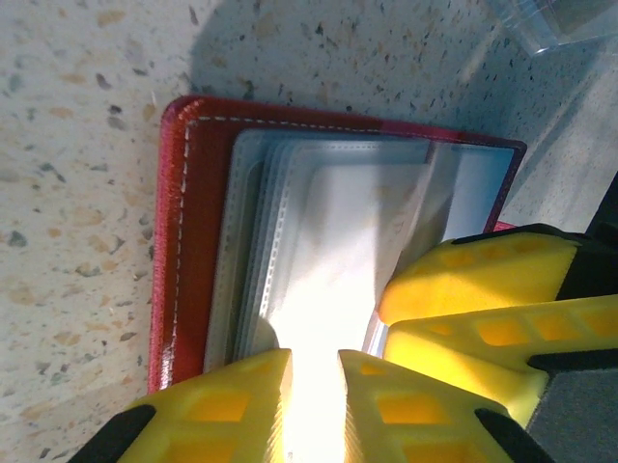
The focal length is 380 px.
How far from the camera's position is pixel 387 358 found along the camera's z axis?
0.344 ft

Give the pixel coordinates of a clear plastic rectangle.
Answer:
(555, 19)

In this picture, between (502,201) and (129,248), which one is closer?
(129,248)

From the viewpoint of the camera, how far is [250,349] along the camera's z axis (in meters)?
0.082

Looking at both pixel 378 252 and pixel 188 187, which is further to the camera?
pixel 378 252

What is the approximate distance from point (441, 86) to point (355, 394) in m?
0.093

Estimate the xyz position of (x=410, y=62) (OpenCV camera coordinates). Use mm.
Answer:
(27, -45, 99)

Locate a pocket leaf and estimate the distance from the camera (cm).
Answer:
(328, 251), 8.8 cm

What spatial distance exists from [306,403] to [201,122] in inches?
3.49

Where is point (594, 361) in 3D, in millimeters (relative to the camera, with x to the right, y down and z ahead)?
(59, 27, 77)

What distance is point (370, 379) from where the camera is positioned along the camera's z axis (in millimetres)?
73

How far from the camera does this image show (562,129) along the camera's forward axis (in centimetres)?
22.7

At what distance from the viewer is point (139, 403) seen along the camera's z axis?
64 millimetres

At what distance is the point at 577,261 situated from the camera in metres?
0.119

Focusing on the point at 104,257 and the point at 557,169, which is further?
the point at 557,169

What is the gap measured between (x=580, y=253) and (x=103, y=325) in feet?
0.441

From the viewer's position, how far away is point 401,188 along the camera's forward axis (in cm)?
10.1

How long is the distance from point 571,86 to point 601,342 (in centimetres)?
17.9

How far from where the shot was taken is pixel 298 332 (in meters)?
0.093
